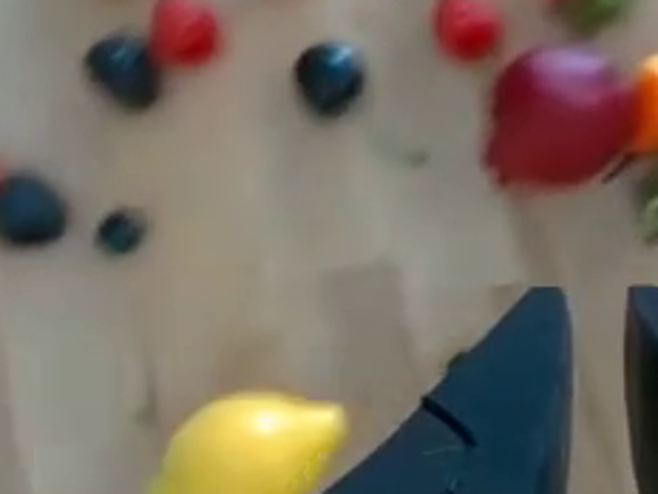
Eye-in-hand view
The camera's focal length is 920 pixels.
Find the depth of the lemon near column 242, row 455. 29 cm
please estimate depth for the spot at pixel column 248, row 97 34 cm
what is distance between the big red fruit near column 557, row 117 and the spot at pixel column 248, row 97 11 cm
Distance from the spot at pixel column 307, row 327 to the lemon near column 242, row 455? 5 cm
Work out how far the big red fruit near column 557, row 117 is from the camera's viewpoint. 29 cm
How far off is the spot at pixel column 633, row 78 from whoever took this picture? 32 cm
